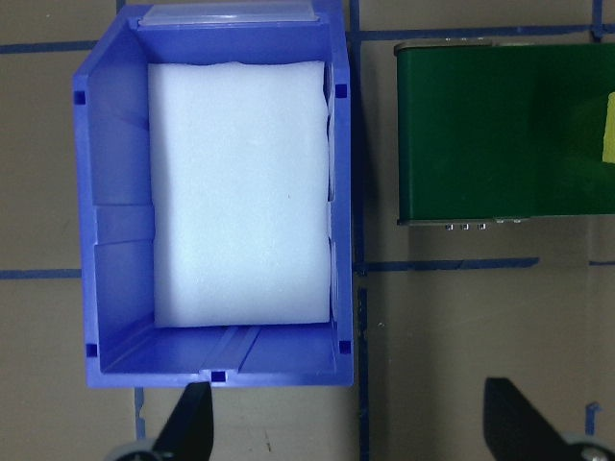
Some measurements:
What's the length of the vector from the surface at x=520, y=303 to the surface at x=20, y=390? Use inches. About 21.4 inches.
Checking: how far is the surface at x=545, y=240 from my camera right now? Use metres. The surface at x=545, y=240 sits about 0.456 metres away.
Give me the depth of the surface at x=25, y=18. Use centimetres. It's roughly 45.9 centimetres from the lens.
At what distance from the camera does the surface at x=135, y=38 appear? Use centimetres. Approximately 39.9 centimetres.
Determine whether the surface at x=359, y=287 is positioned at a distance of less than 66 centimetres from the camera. Yes
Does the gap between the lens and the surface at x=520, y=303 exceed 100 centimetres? No
